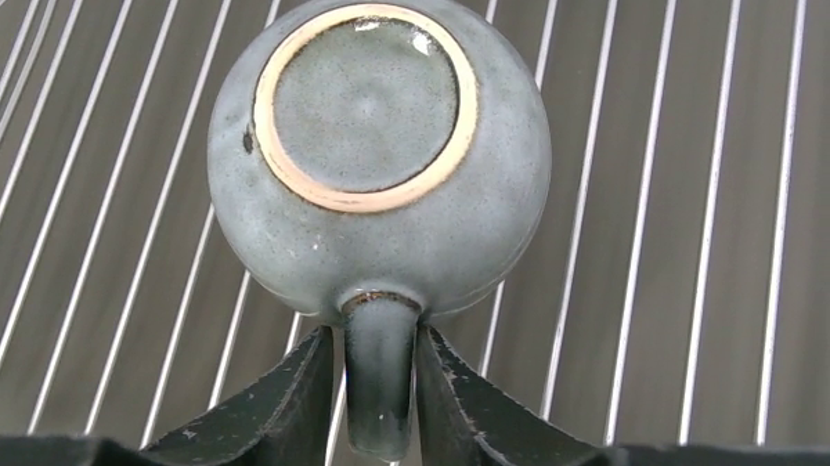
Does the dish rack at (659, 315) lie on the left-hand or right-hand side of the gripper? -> right
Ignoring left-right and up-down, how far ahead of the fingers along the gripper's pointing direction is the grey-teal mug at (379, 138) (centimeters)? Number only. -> 2.3
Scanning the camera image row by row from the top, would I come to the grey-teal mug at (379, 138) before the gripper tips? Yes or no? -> Yes.
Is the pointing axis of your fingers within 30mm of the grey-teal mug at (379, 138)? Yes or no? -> No.
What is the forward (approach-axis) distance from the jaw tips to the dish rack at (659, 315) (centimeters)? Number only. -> 4.9
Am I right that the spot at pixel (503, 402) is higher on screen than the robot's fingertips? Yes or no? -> No.
